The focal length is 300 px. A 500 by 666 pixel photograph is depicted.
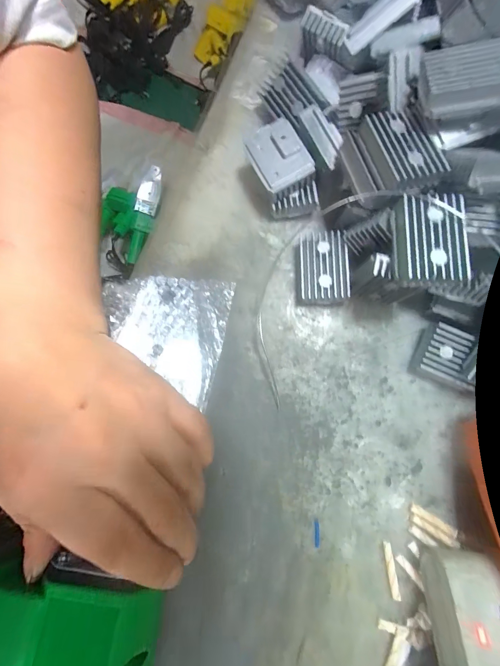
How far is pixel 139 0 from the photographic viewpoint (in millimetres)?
1114

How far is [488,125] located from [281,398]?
18.7 cm

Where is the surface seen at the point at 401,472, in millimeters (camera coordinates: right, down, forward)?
(95, 87, 187)

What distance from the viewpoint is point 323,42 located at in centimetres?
20.1

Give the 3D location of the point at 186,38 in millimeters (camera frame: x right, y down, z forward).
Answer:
(-251, -1158, 1183)

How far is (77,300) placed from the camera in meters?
0.16

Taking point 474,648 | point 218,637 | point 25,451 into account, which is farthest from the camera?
point 218,637

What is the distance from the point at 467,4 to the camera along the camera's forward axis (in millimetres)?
139

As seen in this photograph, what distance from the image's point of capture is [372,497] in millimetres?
185

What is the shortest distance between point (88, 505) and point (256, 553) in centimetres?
11.2

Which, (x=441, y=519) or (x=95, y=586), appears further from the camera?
(x=441, y=519)

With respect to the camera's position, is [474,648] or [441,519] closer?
[474,648]

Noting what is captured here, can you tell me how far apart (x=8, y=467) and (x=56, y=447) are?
0.051 feet

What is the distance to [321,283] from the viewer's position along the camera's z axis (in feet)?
0.63

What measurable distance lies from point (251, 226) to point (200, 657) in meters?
0.26

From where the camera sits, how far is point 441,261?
0.486 feet

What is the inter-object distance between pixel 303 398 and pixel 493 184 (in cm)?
15.1

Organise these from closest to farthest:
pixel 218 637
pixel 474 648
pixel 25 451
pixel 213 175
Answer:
pixel 25 451 < pixel 474 648 < pixel 218 637 < pixel 213 175

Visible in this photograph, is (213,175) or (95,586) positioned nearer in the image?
(95,586)

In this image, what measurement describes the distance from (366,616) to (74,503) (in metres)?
0.18

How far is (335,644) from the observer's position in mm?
171

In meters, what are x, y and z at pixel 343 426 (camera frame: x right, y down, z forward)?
(0.060, 0.060, 0.192)

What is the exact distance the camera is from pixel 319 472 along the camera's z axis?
7.33 inches
